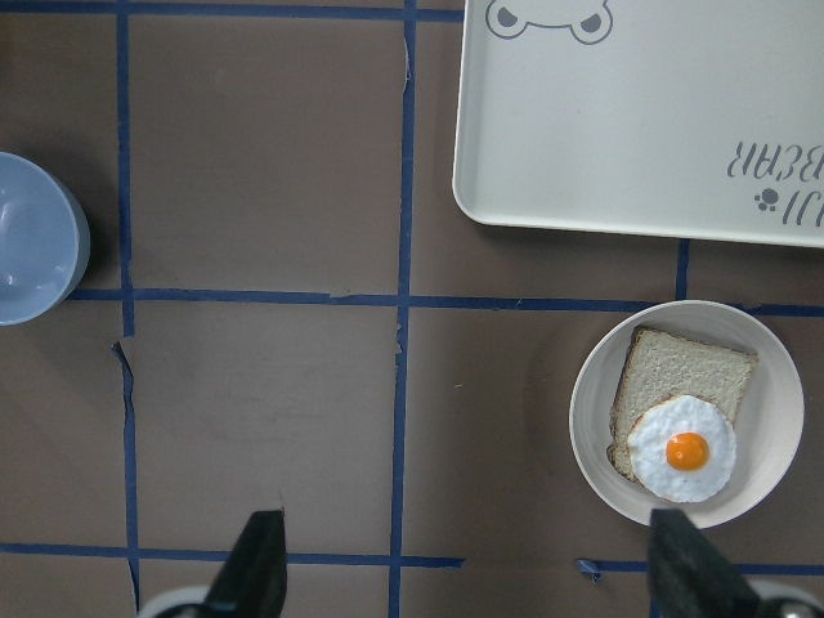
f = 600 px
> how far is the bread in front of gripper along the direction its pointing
Around 34.4 centimeters.
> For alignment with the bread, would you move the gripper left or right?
Right.
